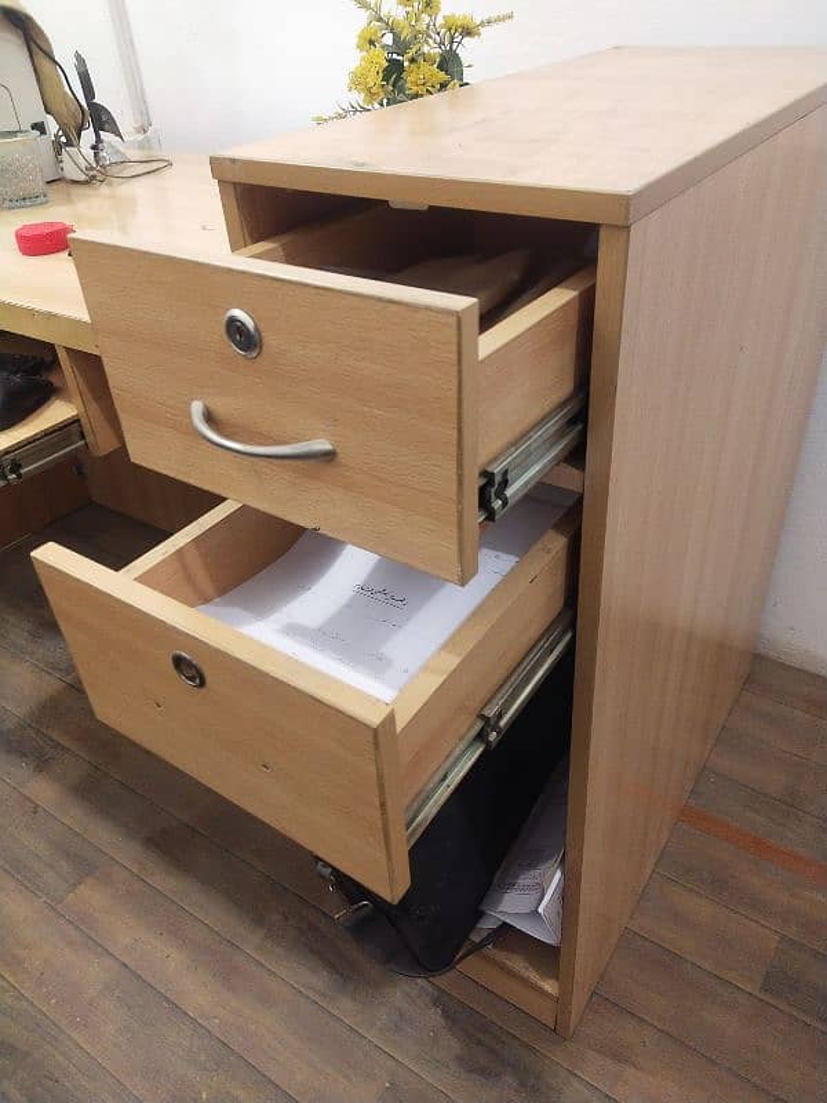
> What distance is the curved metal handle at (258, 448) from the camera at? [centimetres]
I'd say 97.2 cm.
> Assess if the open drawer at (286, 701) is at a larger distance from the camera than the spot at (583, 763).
No
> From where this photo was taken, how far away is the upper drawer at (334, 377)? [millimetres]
Somewhere near 911 mm.
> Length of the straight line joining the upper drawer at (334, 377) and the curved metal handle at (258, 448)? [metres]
0.100 m or so.
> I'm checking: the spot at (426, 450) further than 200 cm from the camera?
No
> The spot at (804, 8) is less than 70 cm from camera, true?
No
